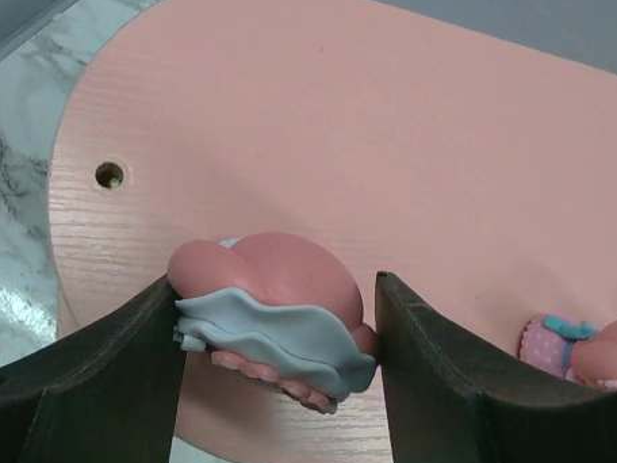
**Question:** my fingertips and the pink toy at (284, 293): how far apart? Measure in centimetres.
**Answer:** Close to 2.8 cm.

